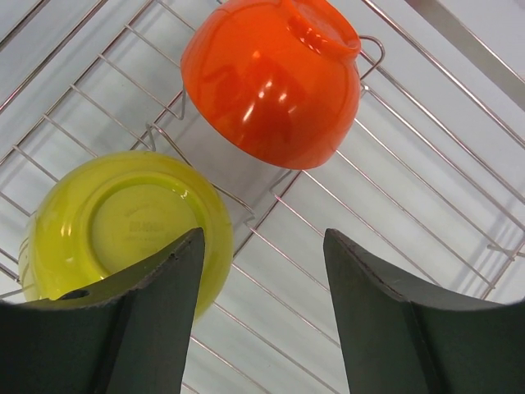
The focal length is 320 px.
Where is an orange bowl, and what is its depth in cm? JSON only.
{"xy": [271, 75], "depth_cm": 15.5}
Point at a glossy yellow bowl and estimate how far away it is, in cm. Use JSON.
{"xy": [125, 204], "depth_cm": 15.3}
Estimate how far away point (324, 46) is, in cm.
15.4
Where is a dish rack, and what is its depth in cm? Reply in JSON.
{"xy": [423, 180], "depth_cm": 28.9}
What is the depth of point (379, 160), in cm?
28.6
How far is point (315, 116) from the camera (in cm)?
16.6
